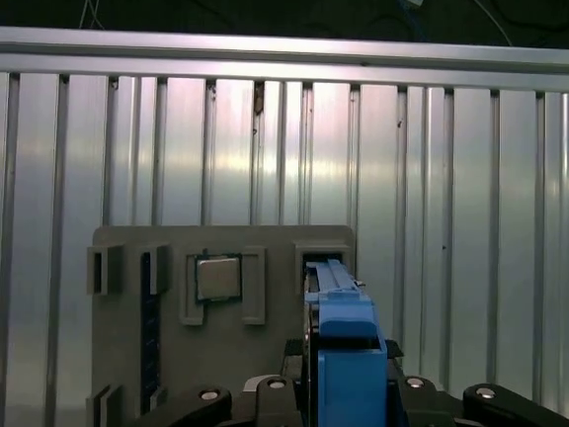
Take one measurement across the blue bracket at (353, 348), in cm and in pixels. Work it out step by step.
Physical span ≈ 2.1 cm
Opposite edges: (318, 352), (385, 345)
Span in pixels = √((385 - 318)² + (352 - 345)²) = 67 px
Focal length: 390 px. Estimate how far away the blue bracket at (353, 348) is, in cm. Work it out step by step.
Distance = focal length × physical span / span in pixels = 390 × 2.1 / 67 = 12.2 cm
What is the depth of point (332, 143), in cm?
32.6
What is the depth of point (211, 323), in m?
0.308
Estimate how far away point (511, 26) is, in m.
1.210
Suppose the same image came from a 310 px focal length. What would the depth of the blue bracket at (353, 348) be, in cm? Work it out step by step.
Distance = focal length × physical span / span in pixels = 310 × 2.1 / 67 = 9.7 cm
